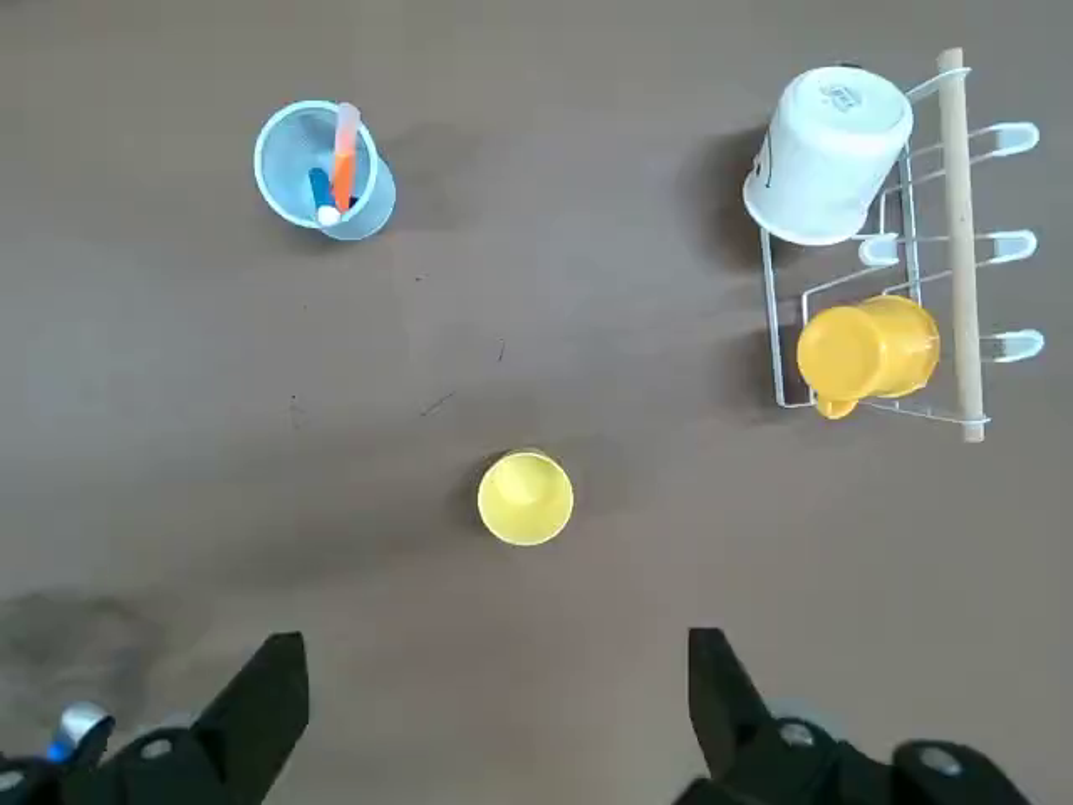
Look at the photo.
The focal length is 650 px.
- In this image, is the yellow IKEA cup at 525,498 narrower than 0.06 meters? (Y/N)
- N
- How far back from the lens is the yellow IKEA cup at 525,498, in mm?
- approx. 569 millimeters
